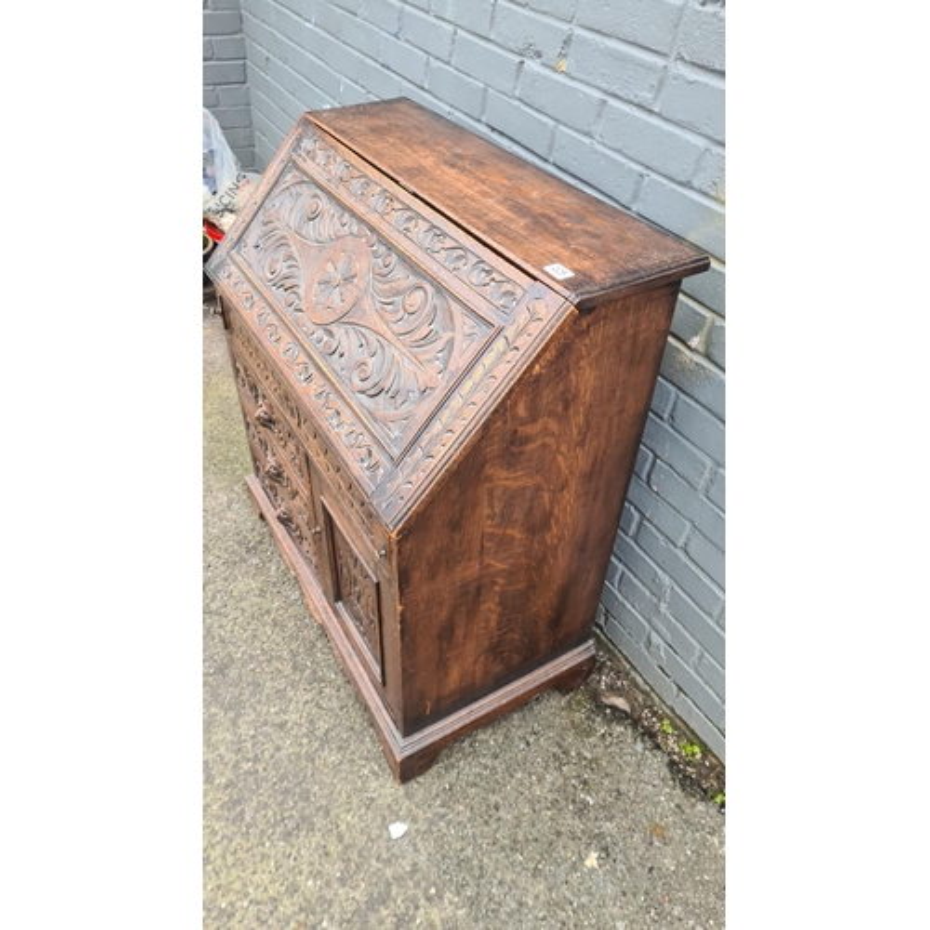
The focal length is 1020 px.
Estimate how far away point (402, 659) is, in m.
1.70
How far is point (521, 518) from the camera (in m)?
1.62
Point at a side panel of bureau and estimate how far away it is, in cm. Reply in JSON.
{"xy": [529, 514], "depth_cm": 162.9}
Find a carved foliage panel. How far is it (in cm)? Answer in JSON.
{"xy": [359, 305], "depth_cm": 165.3}
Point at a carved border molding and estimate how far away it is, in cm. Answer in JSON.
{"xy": [307, 376], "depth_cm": 167.7}
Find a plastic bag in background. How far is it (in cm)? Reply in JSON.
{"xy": [222, 177], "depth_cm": 314.4}
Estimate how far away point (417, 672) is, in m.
1.76
